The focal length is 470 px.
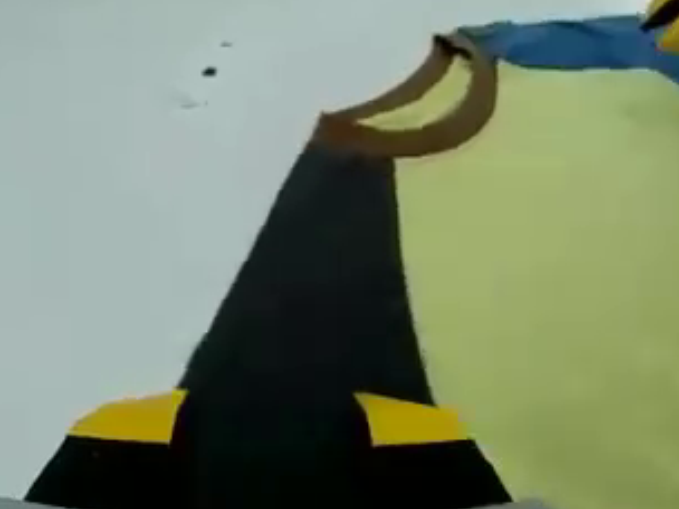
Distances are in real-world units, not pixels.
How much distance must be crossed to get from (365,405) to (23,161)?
26.4cm

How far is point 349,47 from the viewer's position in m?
0.307

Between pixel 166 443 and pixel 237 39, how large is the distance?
30.7 cm

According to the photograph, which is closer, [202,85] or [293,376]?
[293,376]

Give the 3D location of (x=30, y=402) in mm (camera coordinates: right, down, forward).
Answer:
(-128, 70, 166)

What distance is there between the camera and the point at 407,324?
0.191 m

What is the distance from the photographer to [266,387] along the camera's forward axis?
0.571 feet

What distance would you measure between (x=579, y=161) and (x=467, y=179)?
7.4 cm

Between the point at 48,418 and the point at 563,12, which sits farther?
the point at 563,12

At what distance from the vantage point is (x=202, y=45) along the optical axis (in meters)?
0.315

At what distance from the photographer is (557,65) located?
289 mm

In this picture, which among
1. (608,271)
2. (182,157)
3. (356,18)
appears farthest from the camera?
(356,18)

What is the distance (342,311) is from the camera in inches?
7.67

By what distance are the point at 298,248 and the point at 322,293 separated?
26 millimetres

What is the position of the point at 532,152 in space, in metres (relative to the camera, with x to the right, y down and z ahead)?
(0.110, -0.052, 0.245)

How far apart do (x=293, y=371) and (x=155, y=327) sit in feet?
0.209

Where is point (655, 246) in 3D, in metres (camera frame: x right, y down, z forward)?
(0.169, 0.003, 0.211)

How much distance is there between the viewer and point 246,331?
0.190 meters

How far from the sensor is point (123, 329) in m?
0.190

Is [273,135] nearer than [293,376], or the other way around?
[293,376]

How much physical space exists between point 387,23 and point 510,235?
0.203 m

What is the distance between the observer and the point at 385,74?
0.290 m

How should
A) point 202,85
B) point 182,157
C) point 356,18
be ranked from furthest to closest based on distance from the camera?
1. point 356,18
2. point 202,85
3. point 182,157
